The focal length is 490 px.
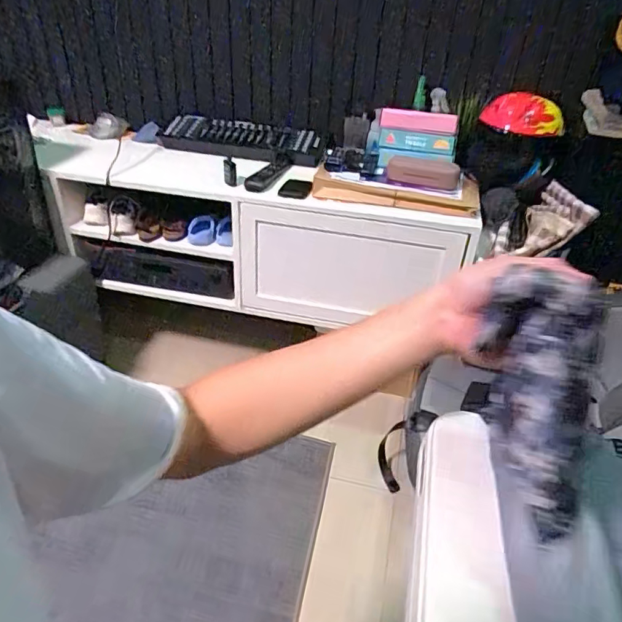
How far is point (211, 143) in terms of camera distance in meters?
1.36

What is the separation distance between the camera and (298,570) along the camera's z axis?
1.06 meters

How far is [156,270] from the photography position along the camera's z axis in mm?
1365

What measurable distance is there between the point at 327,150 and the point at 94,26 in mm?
801

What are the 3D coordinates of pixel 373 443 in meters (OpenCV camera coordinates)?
(0.177, 0.371, 1.369)

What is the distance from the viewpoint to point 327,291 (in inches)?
49.26

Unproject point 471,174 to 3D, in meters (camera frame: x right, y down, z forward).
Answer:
(0.377, -0.320, 1.150)

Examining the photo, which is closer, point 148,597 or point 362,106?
point 148,597

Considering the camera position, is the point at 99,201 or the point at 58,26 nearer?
the point at 99,201

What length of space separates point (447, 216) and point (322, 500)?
2.522 ft

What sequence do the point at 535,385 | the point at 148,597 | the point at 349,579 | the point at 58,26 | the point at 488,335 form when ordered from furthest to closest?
the point at 58,26
the point at 349,579
the point at 148,597
the point at 488,335
the point at 535,385

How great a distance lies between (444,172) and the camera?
115.8cm

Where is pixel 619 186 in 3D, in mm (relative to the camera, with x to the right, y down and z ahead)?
(659, -266, 1045)

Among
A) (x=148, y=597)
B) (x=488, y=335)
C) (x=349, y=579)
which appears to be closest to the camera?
(x=488, y=335)

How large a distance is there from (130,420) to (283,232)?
0.89 metres

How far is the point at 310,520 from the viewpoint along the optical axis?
1174 mm

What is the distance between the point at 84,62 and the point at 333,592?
1609 millimetres

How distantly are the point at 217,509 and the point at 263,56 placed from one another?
1171 mm

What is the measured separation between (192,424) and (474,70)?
1.07 meters

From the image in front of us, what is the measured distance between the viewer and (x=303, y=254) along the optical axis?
1.22 m

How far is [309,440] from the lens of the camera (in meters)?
1.38

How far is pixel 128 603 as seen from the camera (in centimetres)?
99.0

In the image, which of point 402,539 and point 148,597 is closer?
point 148,597
